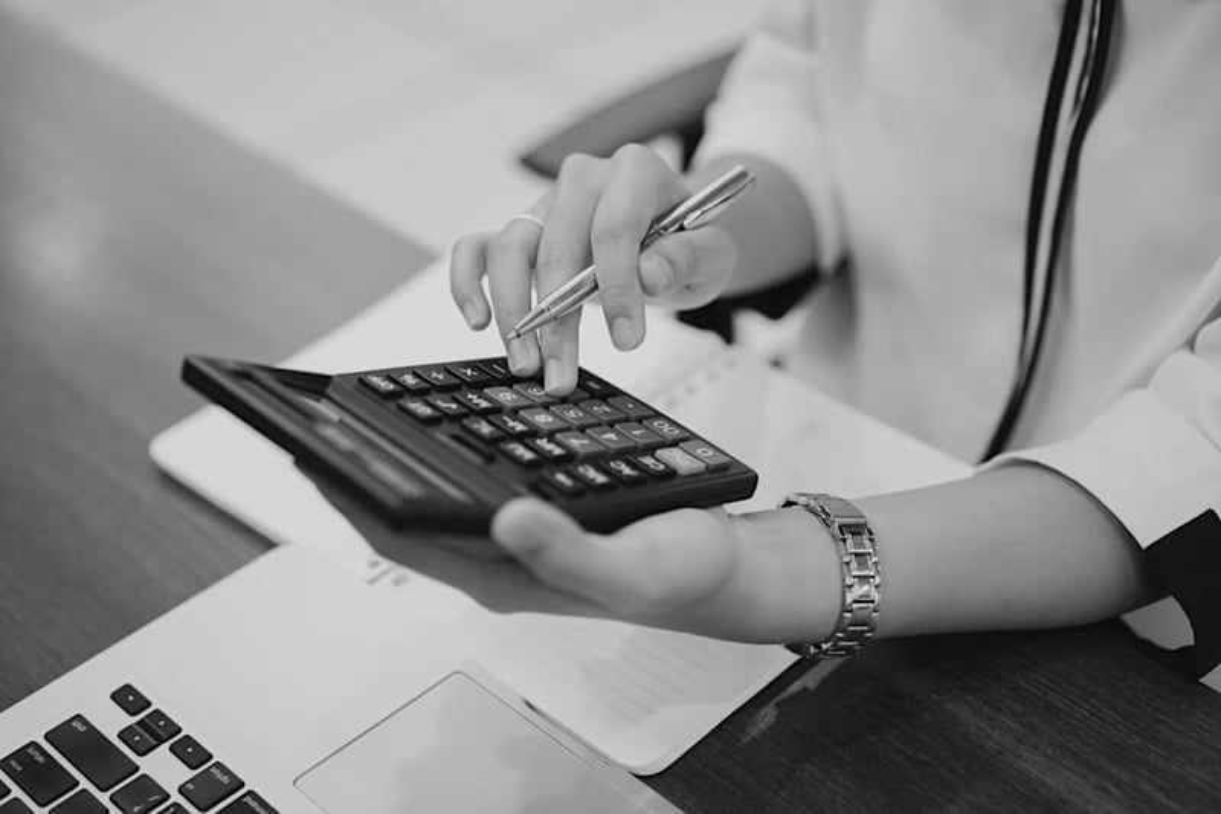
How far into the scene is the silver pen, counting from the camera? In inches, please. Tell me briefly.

The depth is 30.6 inches.

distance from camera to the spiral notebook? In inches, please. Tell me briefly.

Maybe 29.2 inches.

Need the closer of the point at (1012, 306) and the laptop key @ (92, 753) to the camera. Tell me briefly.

The laptop key @ (92, 753) sits closer.

